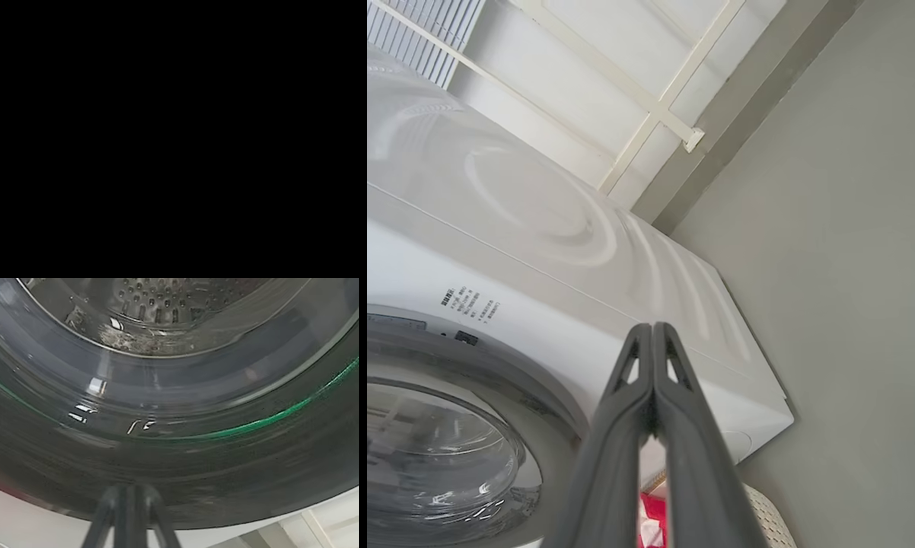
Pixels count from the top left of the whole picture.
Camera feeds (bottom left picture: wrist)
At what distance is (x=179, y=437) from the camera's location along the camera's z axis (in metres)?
0.358

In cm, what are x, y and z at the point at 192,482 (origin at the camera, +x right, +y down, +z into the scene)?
(1.1, 5.8, 36.3)

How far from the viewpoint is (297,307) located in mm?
334

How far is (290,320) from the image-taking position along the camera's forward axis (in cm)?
33.8

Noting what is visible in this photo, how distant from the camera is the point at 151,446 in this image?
14.12 inches

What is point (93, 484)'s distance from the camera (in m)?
0.363

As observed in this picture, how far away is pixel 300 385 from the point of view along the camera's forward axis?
33.6cm

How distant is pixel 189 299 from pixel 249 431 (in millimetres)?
115

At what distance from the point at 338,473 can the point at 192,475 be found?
0.112 metres

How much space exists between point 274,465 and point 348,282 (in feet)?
0.464

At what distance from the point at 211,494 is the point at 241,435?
5.7cm

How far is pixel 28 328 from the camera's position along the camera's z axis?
34.2cm

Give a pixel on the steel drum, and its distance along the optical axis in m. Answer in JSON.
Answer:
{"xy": [174, 283], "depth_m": 0.349}

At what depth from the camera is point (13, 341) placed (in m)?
0.334

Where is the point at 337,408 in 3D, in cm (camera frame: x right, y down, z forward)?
(11.3, -0.2, 32.7)
